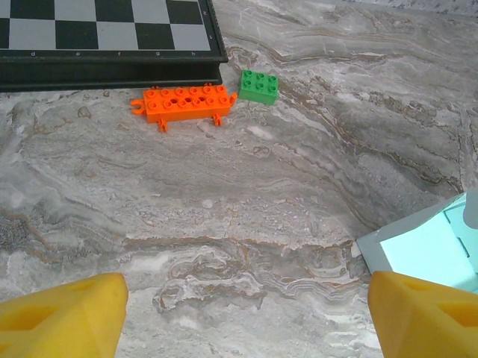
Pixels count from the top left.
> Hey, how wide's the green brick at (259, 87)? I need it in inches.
1.9 in.
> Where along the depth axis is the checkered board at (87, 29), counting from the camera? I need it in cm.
31.2 cm.
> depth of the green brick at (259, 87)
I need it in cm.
36.5 cm.
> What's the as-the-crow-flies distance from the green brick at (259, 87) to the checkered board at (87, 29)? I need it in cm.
20.1 cm.
